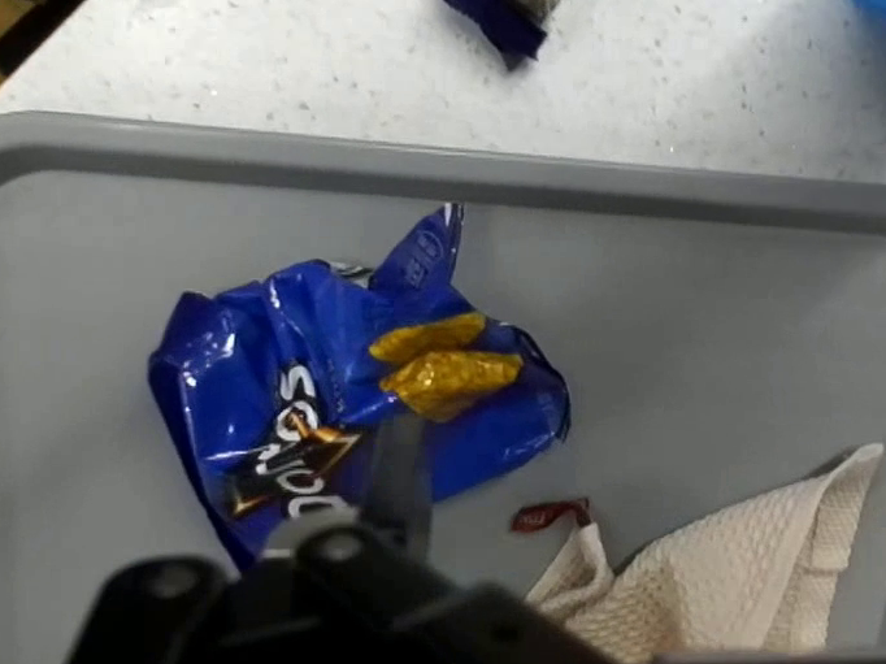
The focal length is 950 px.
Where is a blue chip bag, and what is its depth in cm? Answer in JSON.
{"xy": [304, 355], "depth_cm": 30.7}
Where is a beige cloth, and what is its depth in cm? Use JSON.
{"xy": [725, 586], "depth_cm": 37.8}
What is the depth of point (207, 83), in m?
0.332
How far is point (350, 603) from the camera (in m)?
0.105
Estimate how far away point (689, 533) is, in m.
0.386
